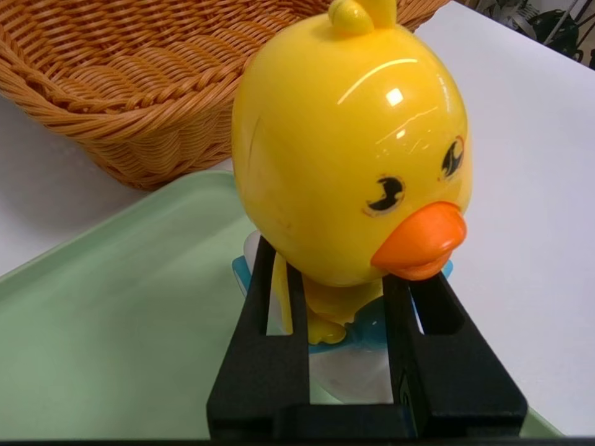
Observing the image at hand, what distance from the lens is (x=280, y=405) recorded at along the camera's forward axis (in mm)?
83

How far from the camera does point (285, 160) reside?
9.3 centimetres

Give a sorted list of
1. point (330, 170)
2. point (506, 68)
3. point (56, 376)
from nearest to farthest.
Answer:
point (330, 170) → point (56, 376) → point (506, 68)

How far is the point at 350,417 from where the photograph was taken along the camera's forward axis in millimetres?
78

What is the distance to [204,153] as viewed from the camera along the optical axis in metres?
0.25

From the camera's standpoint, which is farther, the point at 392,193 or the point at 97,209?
the point at 97,209

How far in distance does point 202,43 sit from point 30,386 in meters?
0.28

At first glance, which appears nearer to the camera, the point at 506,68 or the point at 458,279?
the point at 458,279

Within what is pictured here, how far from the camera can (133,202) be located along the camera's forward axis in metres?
0.24

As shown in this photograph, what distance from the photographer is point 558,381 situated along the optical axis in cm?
19.9

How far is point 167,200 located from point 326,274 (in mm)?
153

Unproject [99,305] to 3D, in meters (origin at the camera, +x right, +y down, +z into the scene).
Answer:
(-0.097, 0.041, 0.197)

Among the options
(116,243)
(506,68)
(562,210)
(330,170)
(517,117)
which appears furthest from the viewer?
(506,68)

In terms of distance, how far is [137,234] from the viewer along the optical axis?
224mm

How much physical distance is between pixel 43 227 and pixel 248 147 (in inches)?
7.09

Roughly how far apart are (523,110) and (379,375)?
307 mm

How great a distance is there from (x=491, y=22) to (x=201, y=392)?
49.7cm

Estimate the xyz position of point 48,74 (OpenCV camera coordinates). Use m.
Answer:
(-0.174, -0.104, 0.281)

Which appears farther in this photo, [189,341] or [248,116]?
[189,341]

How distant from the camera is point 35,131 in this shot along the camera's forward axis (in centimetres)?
27.0

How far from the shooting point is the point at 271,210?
0.10 meters

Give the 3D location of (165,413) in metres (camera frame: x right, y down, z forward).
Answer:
(-0.057, 0.081, 0.170)

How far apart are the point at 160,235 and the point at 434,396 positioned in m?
0.18
